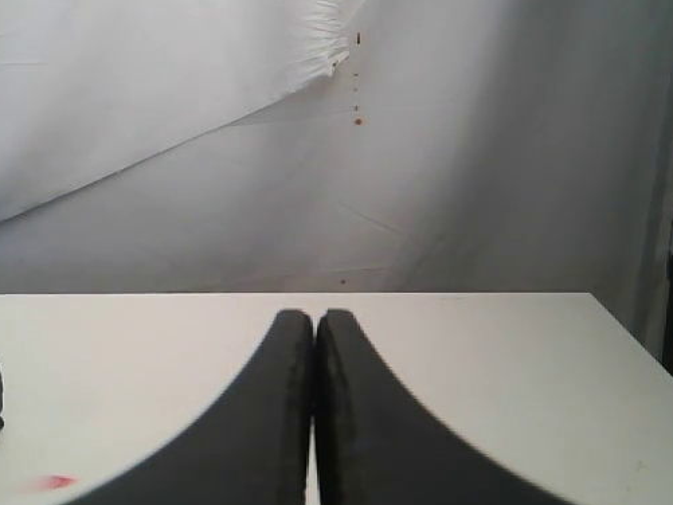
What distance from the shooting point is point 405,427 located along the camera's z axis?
0.259ft

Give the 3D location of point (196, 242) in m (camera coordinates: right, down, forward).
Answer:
(-0.213, -0.015, 1.002)

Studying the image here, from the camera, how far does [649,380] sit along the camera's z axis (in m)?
0.59

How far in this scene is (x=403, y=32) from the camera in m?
0.92

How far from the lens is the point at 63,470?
455 millimetres

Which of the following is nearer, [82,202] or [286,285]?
[82,202]

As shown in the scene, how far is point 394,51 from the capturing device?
3.055 ft

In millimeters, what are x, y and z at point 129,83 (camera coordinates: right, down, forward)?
(-288, -235, 900)

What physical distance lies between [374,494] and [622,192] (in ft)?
3.52

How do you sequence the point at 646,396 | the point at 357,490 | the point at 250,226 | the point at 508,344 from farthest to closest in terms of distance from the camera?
the point at 250,226, the point at 508,344, the point at 646,396, the point at 357,490

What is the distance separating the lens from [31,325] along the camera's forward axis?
64.2 cm

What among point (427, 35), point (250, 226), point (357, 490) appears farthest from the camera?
point (250, 226)

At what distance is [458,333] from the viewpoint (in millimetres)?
656

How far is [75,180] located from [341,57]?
42.3cm

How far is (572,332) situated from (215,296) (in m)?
0.36

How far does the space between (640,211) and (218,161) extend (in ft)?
2.14

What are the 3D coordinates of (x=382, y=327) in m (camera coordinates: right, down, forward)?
(0.045, 0.073, 0.663)

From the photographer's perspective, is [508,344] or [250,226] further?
[250,226]

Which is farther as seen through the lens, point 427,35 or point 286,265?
point 286,265

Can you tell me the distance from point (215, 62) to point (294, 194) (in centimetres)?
22.4

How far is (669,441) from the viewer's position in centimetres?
51.0

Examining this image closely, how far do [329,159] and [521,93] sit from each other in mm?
295

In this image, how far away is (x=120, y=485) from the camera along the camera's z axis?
0.06 metres
